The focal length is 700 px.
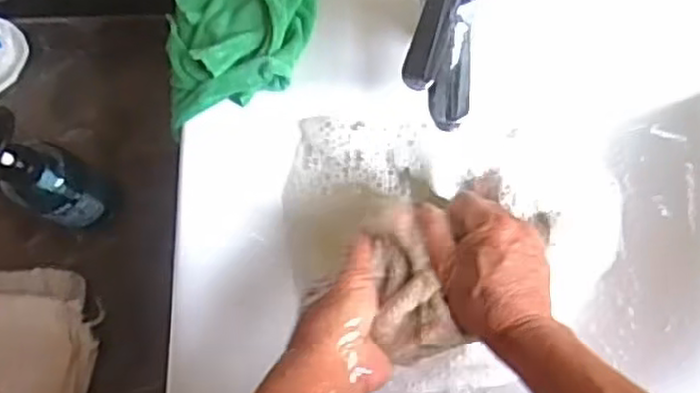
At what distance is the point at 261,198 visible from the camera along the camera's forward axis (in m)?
0.661

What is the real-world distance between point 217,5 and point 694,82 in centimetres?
42.8

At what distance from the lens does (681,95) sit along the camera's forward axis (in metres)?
0.597

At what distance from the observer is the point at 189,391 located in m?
0.587

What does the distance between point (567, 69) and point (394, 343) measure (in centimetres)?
31.4

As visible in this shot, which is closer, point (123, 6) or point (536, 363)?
point (536, 363)

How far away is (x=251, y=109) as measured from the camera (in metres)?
0.675

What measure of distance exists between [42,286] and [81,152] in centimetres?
16.1

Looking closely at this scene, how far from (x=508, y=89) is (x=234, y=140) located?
25.8 cm

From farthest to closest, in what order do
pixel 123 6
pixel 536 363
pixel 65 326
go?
pixel 123 6 → pixel 65 326 → pixel 536 363

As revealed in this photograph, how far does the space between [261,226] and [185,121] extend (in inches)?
4.45

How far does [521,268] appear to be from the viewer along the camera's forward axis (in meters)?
0.510

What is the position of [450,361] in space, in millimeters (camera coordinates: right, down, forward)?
(89, 146, 602)

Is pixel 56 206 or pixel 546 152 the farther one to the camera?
pixel 56 206

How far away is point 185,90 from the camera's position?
65.1cm

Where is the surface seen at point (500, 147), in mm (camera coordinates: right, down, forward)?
(141, -45, 646)

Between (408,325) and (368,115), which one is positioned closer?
(408,325)

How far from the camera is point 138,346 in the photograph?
29.76 inches

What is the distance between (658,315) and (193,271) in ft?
1.312

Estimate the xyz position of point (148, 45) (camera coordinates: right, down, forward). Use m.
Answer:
(-0.210, -0.159, 0.800)

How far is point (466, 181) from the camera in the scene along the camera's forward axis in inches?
25.09

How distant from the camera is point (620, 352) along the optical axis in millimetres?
563

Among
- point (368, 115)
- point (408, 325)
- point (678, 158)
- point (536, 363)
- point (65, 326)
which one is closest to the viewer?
point (536, 363)
